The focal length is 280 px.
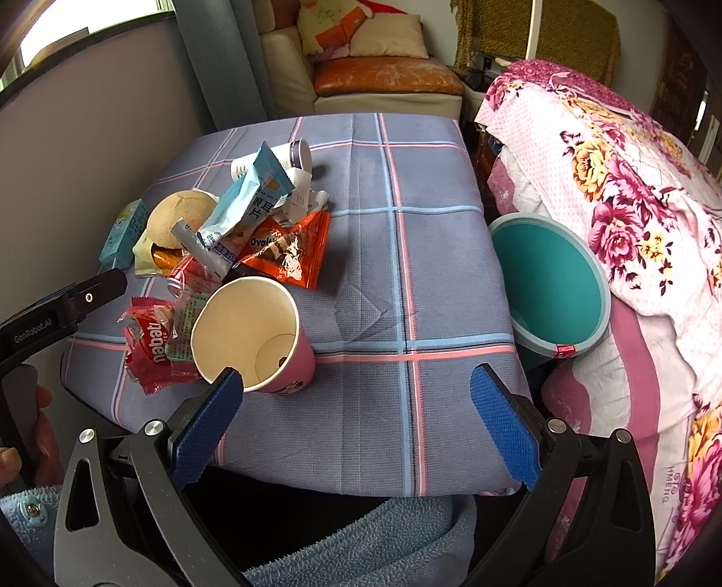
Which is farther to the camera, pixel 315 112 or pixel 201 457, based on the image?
pixel 315 112

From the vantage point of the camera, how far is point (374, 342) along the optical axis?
0.758ft

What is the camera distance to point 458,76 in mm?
1162

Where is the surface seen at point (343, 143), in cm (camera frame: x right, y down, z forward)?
(-2.1, -23.6, 40.1)

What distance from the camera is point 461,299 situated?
24.7 cm

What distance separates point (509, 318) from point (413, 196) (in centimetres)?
18.2

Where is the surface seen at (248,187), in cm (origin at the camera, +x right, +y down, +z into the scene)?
(-9.9, -9.5, 22.9)

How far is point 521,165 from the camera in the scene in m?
0.53

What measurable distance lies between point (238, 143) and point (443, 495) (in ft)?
1.97

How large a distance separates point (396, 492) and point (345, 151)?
1.404ft

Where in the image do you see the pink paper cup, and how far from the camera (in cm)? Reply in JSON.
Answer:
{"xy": [252, 334], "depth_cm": 21.0}

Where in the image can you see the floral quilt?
(631, 189)

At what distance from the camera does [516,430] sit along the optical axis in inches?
2.64

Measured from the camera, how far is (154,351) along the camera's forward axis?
0.18 metres

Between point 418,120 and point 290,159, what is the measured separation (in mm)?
286

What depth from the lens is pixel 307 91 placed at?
909mm

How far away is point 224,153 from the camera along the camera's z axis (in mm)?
429

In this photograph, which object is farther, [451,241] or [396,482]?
[451,241]

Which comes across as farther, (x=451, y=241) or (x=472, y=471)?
(x=451, y=241)
